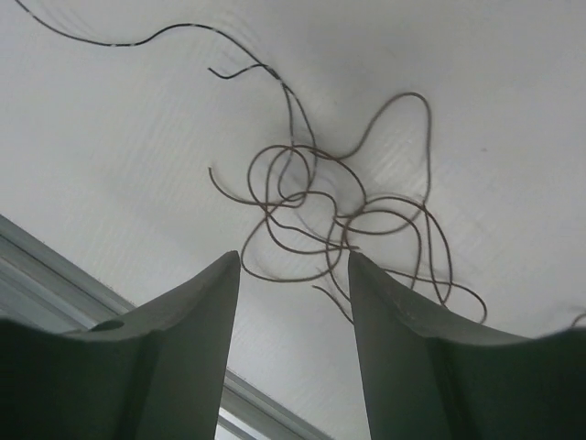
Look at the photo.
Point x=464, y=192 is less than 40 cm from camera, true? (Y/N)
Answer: Y
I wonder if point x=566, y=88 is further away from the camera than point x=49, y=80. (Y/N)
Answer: N
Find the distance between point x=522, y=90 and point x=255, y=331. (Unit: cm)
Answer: About 24.8 cm apart.
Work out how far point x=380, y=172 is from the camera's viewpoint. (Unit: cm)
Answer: I'd say 23.5 cm.
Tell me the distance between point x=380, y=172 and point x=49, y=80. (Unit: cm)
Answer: approx 23.4 cm
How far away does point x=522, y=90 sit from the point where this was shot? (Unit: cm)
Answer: Somewhere near 21.0 cm.
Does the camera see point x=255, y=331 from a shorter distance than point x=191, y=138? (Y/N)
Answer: N
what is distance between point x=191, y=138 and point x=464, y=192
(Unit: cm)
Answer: I get 18.6 cm.
